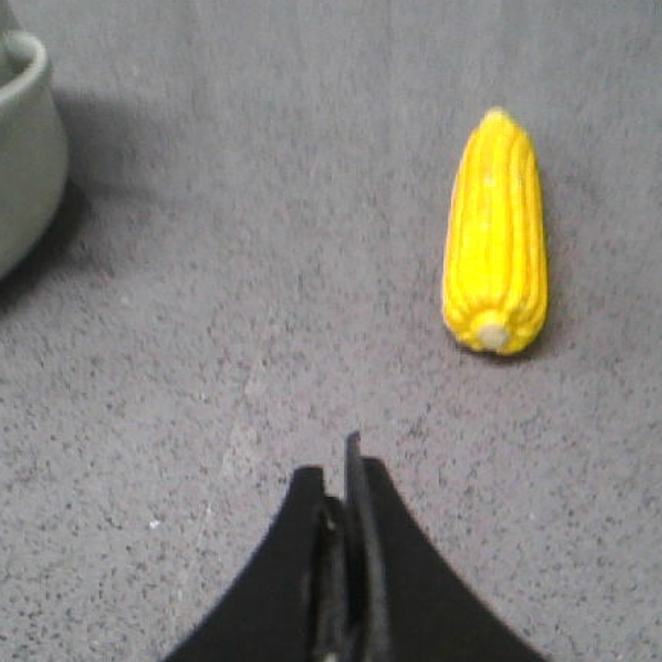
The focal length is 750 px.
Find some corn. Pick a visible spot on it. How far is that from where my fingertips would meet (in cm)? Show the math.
Where the fingertips would meet: pixel (346, 522), depth ≈ 11.7 cm
Corn: pixel (496, 286), depth ≈ 34.0 cm
Ahead = object depth − fingertip depth = 34.0 − 11.7 = 22.3 cm
Right of the fingertips ≈ 7.3 cm
Down from the fingertips ≈ -4.5 cm
Straight-line distance = √(ahead² + right² + down²) = √(22.3² + 7.3² + (-4.5)²) = 23.9 cm
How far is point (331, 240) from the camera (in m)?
0.431
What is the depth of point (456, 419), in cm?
34.8
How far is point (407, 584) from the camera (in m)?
0.079
